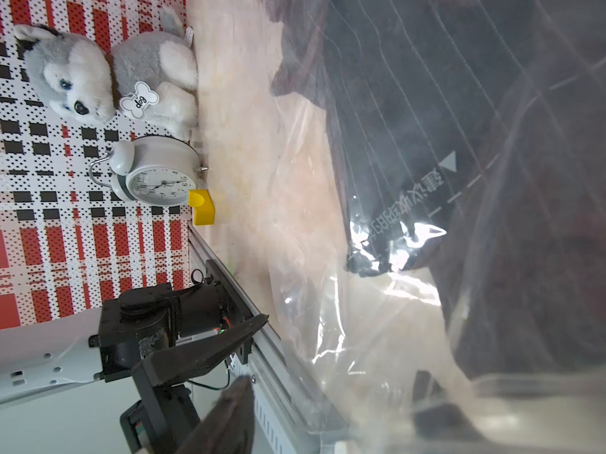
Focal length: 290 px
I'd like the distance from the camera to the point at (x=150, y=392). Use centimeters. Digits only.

20.1

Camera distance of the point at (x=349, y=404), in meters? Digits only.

0.194

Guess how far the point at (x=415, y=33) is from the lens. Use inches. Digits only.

3.9

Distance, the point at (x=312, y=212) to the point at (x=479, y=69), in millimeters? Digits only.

147

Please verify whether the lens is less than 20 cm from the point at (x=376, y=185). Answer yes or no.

Yes.

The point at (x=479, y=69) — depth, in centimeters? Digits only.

8.4

